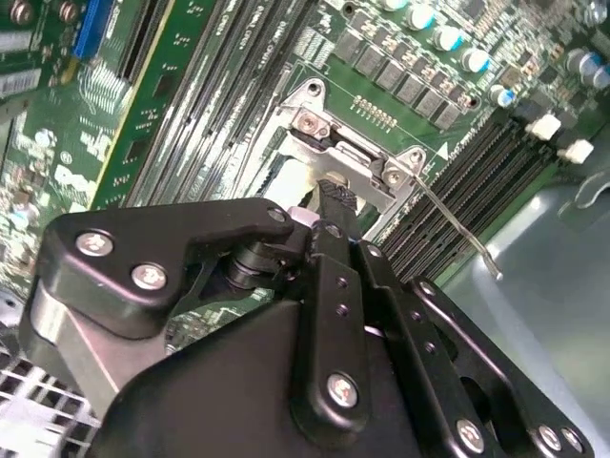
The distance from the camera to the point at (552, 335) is 0.149m.
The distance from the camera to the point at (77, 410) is 0.250m.
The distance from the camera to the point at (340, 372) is 0.066m.
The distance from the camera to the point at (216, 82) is 0.157m.
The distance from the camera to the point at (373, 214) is 0.186m.
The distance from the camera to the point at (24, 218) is 0.189m.
